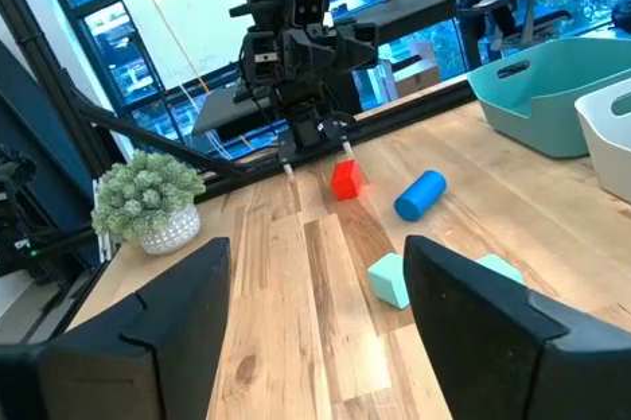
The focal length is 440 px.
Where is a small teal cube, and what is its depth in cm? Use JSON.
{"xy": [385, 272], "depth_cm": 35.5}
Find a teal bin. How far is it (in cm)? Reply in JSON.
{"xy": [529, 85], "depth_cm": 60.2}
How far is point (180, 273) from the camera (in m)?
0.08
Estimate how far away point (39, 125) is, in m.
2.72
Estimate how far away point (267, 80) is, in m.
0.56
